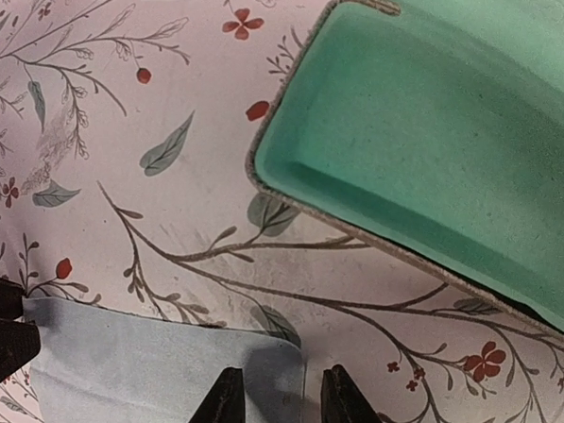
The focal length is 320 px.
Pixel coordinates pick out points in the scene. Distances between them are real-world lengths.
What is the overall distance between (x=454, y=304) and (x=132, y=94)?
0.135m

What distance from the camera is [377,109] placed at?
3.71 inches

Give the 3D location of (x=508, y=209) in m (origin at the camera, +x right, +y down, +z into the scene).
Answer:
(0.073, -0.001, 0.087)

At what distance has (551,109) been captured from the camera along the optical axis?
7.5 cm

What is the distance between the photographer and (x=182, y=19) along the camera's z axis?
0.107 m

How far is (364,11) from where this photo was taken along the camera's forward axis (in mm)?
81

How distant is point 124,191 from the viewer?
0.107 meters

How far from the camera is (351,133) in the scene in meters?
0.095

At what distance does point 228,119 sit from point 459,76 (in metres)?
0.077

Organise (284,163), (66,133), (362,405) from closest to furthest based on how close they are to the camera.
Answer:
(362,405) < (284,163) < (66,133)

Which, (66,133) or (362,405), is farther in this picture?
(66,133)

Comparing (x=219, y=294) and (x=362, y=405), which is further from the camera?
(x=219, y=294)

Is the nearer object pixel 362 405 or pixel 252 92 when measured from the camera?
pixel 362 405

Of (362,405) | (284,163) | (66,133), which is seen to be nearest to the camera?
(362,405)

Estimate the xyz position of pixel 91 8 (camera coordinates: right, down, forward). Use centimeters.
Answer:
(-9.2, -9.9, 11.6)

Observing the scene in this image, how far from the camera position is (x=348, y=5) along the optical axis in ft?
0.265

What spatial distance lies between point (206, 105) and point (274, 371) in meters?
0.092

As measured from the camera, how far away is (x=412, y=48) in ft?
0.288

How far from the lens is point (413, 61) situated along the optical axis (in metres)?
0.091

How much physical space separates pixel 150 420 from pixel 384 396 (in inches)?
3.55

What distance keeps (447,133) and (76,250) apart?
0.141 meters

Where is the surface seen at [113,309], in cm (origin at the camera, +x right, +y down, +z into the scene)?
(-6.3, 3.7, 10.6)

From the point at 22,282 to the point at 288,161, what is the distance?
135 mm
